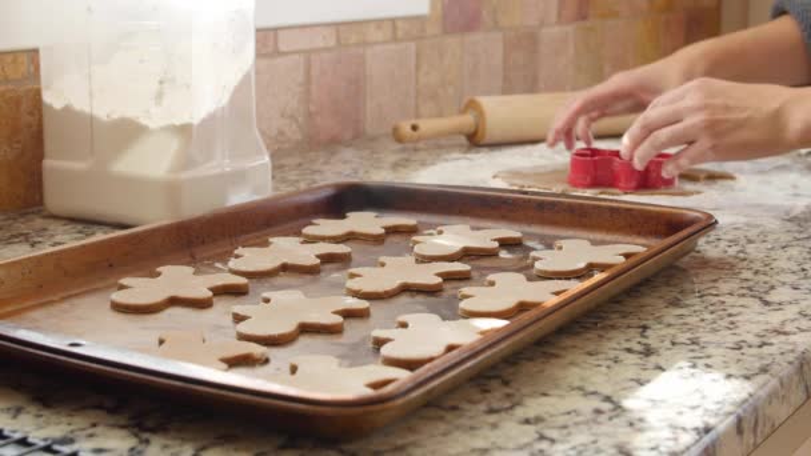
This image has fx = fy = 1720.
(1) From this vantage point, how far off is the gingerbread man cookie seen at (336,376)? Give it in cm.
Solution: That's 101 centimeters.
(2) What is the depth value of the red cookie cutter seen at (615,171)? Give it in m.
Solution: Roughly 1.54 meters from the viewpoint.
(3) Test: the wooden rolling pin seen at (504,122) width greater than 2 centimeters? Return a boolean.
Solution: True
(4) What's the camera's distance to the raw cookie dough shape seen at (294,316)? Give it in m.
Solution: Close to 1.11 meters.
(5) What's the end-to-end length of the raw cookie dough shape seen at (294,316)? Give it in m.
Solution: 0.09 meters end to end.
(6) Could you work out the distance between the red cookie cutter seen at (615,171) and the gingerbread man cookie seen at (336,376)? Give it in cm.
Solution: Looks like 59 centimeters.
